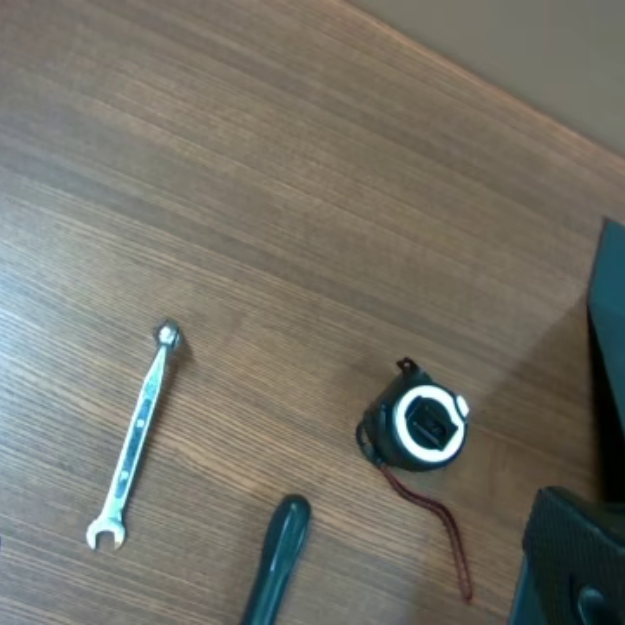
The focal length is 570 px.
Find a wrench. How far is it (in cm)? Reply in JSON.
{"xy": [108, 523], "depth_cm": 30.4}
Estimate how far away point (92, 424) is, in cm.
31.9
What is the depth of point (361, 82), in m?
0.43
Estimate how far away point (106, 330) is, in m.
0.34
